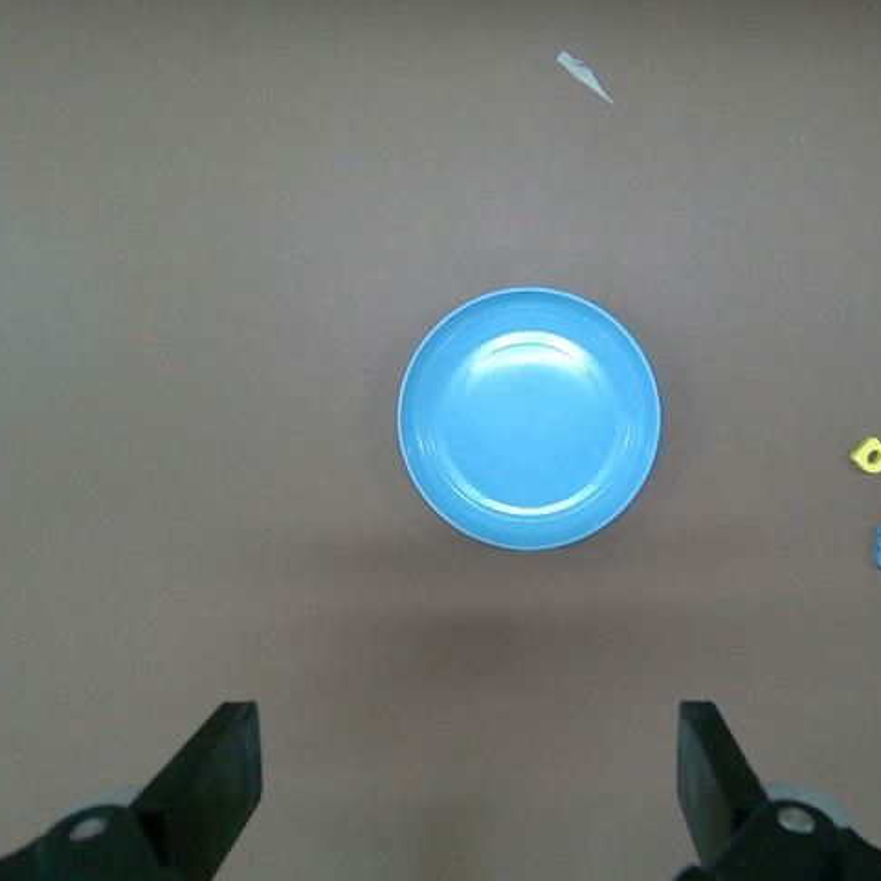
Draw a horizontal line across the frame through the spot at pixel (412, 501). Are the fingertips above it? no
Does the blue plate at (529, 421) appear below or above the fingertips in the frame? above
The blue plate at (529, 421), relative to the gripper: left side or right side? right
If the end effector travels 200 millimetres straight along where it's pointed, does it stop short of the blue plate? yes
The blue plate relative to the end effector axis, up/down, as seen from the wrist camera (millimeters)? up 49
